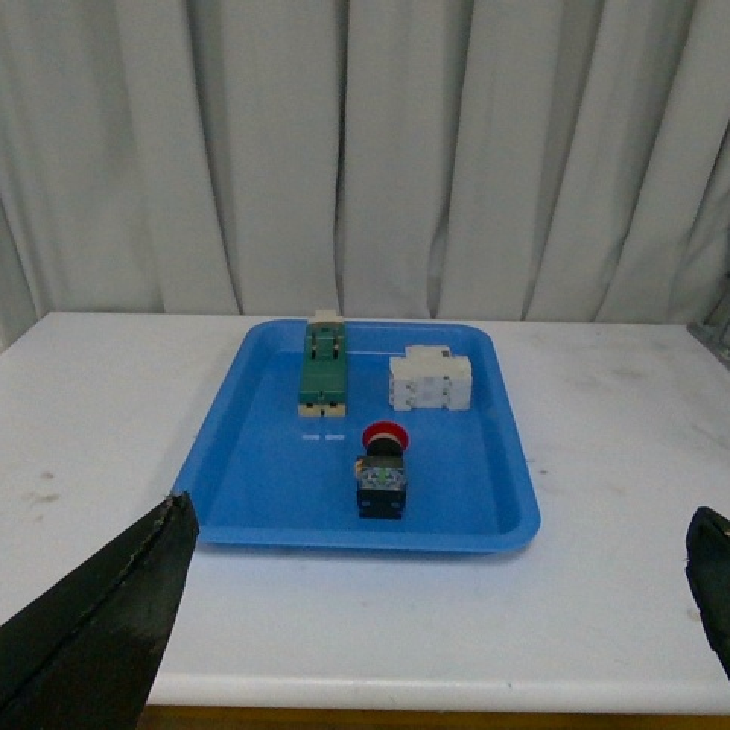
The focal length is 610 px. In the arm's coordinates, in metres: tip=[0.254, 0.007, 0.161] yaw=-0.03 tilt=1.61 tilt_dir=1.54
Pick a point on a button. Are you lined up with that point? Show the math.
Button: at (384, 470)
Going straight down, the gripper lands: below the picture
Gap right in the picture ≈ 0.002 m
Gap up in the picture ≈ 0.290 m
Picture right, in the arm's axes = (cos(yaw), sin(yaw)) = (cos(-0.03), sin(-0.03)) = (1.000, -0.030)
Picture up, in the arm's axes = (-sin(yaw), cos(yaw)) = (0.030, 1.000)
Move = gap right × picture right + gap up × picture up = 0.002 × (1.000, -0.030) + 0.290 × (0.030, 1.000) = (0.011, 0.290) m
Goal = tip + move = (0.254, 0.007) + (0.011, 0.290) = (0.265, 0.297) m
Length of the move = √(0.011² + 0.290²) = 0.290 m
Lined up (within 0.02 m)? 0.290 ≥ 0.02, so no
